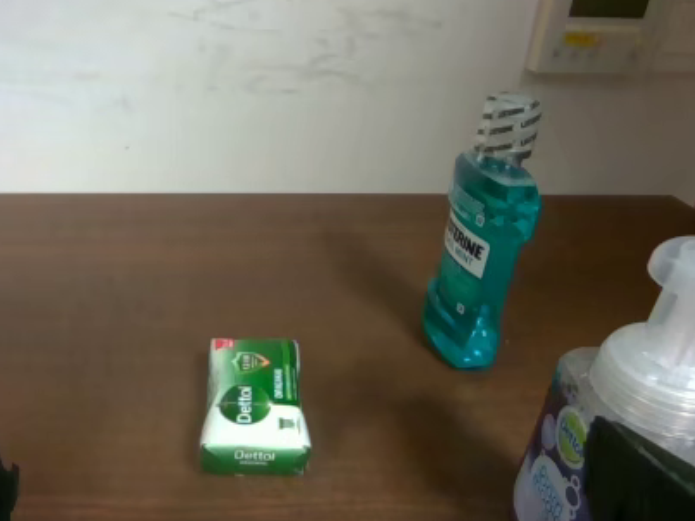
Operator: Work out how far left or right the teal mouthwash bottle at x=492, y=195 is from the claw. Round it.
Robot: right by 13cm
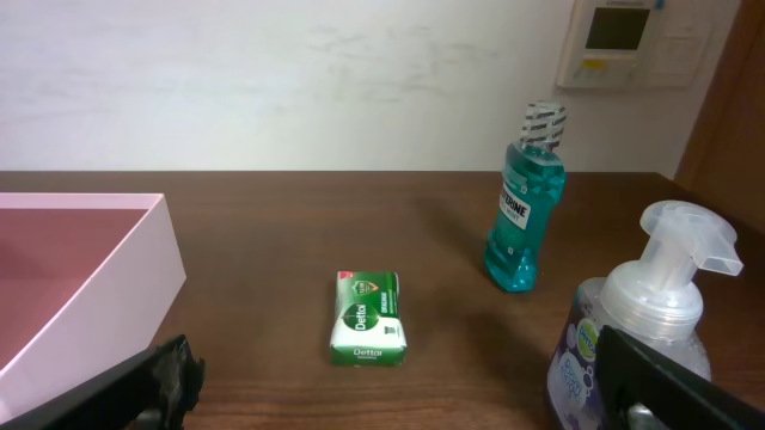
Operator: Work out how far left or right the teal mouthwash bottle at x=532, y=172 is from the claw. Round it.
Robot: right by 13cm
